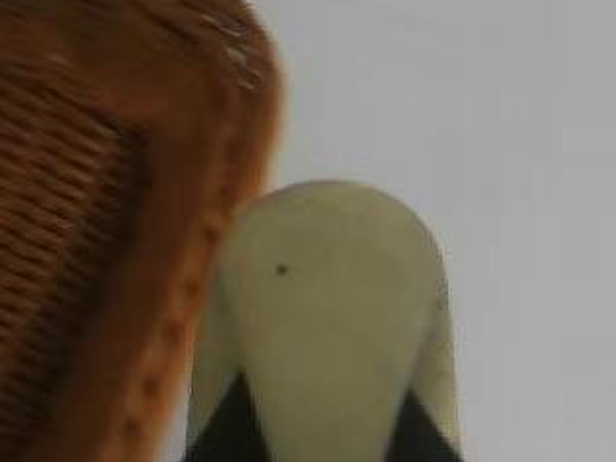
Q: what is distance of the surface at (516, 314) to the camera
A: 321mm
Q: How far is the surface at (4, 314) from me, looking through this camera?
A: 321mm
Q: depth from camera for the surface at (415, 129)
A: 326mm
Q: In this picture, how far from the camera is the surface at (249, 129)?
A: 252mm
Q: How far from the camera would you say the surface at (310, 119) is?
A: 326mm
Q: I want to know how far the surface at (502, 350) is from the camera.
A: 320mm
